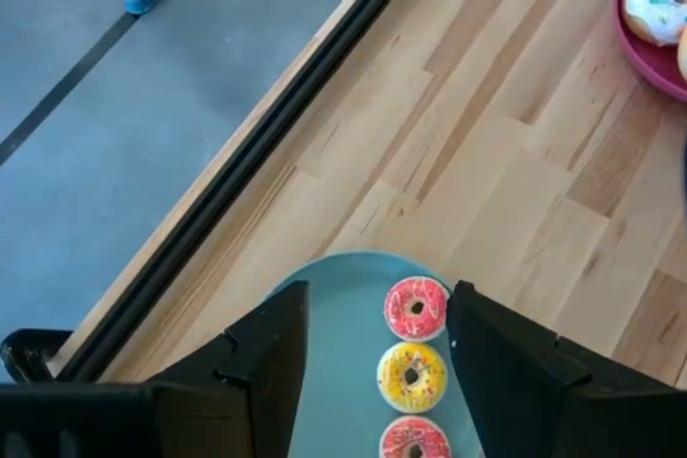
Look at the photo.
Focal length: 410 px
Q1. I'd like the distance from the camera to the red donut at (x=412, y=439).
A1. Approximately 28 cm

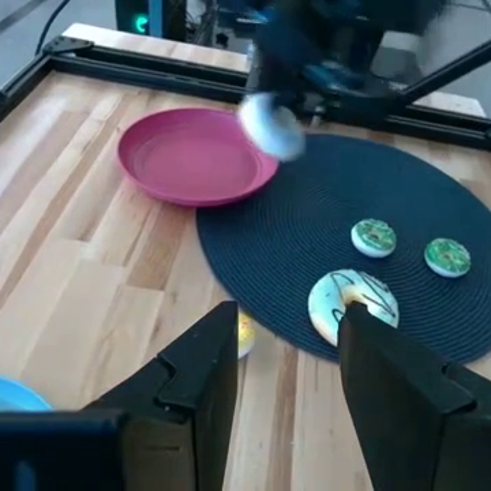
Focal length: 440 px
Q2. I'd like the distance from the camera to the white donut at (x=269, y=123).
A2. Approximately 43 cm

